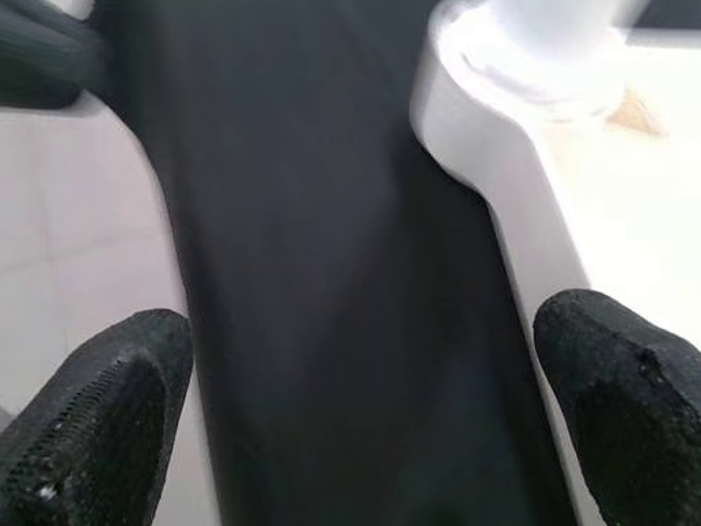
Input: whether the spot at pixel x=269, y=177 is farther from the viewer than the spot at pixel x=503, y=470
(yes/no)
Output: yes
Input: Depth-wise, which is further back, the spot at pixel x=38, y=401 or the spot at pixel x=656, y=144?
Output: the spot at pixel x=656, y=144
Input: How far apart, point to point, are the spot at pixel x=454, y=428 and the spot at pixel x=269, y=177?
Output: 10.6 cm
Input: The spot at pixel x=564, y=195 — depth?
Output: 16.0 cm
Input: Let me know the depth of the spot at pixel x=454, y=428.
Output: 16.9 cm
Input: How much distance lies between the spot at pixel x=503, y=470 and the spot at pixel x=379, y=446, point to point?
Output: 3.7 cm
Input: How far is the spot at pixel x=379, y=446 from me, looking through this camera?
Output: 16.3 cm
